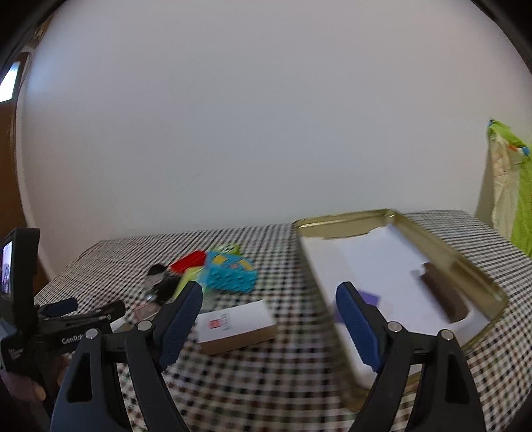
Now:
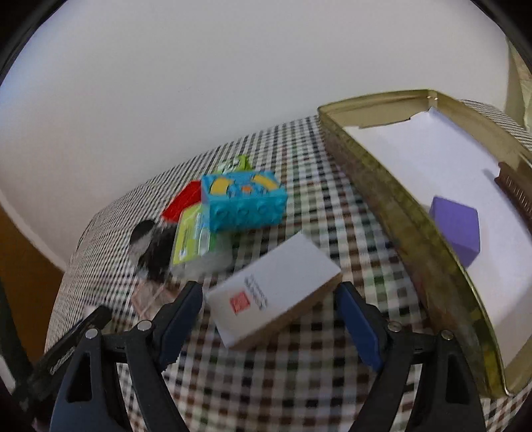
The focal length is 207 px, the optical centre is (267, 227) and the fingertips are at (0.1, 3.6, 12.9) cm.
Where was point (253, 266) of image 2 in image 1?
[227, 309]
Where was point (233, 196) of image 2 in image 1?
[225, 267]
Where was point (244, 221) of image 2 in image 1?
[228, 284]
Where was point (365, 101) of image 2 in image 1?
[332, 219]
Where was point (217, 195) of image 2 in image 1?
[215, 264]
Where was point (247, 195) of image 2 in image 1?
[233, 269]
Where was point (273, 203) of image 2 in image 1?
[247, 278]
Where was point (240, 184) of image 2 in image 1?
[231, 262]
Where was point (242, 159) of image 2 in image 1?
[236, 246]
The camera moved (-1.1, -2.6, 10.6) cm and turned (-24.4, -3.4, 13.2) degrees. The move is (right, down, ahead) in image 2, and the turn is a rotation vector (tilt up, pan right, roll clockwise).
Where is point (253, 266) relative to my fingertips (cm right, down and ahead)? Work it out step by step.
Same point in image 1: (227, 309)
Lens distortion: too large to triangulate
Depth by eye ≈ 12.7 cm
Right of the camera = (x − centre x) × depth ÷ focal length = (253 − 267) × 12.7 ÷ 207 = -0.9 cm
Down from the camera = (y − centre y) × depth ÷ focal length = (266 − 227) × 12.7 ÷ 207 = 2.4 cm
From the fingertips = (right, down, depth) − fingertips = (-0.9, 2.4, 12.7) − (0.1, 3.6, 12.9) = (-1.0, -1.2, -0.2) cm
Between the fingers? maybe
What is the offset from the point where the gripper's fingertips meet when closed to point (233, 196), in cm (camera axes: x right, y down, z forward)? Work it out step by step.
Same point in image 1: (225, 267)
Lens distortion: too large to triangulate
Depth by eye ≈ 14.6 cm
Right of the camera = (x − centre x) × depth ÷ focal length = (233 − 267) × 14.6 ÷ 207 = -2.4 cm
Down from the camera = (y − centre y) × depth ÷ focal length = (196 − 227) × 14.6 ÷ 207 = -2.2 cm
From the fingertips = (right, down, depth) − fingertips = (-2.4, -2.2, 14.6) − (0.1, 3.6, 12.9) = (-2.5, -5.8, 1.7) cm
Between the fingers? no
